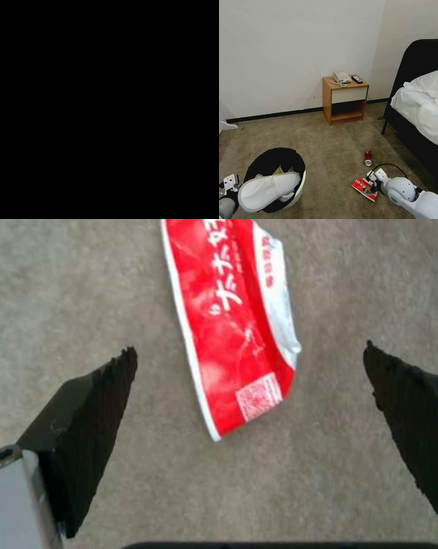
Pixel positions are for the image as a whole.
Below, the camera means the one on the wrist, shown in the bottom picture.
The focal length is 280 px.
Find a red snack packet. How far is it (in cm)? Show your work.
Location: (229, 319)
Opposite edges: (180, 326), (290, 303)
Span in the image = sqrt((290 - 180)^2 + (326 - 303)^2) = 112 px
Real span: about 9.3 cm
Depth = focal length * real span / span in the image = 280 * 9.3 / 112 = 23.2 cm
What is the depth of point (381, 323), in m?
0.31
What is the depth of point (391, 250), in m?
0.32
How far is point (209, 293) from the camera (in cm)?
24.0
